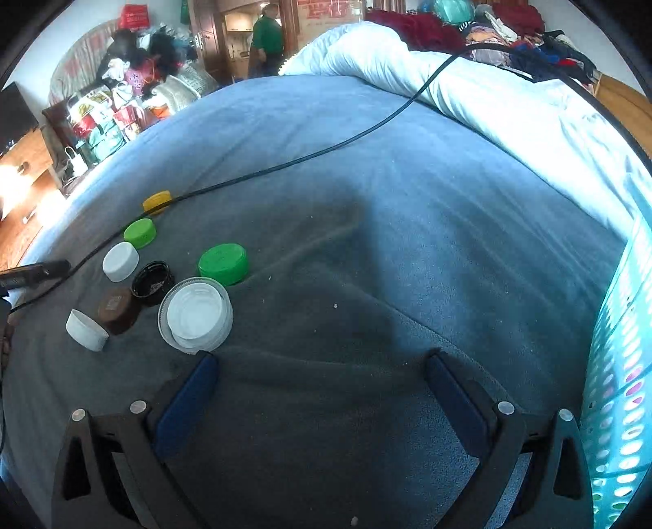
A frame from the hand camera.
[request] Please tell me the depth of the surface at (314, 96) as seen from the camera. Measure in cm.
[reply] 45.7 cm.
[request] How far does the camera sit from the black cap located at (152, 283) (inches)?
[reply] 5.5 in.
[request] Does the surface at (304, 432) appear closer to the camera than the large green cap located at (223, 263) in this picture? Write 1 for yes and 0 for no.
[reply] 1
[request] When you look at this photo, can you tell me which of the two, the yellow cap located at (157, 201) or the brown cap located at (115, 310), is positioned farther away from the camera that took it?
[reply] The yellow cap.
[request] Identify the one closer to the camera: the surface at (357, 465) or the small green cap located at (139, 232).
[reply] The surface at (357, 465).
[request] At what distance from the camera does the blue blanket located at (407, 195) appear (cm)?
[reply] 19.2 cm.
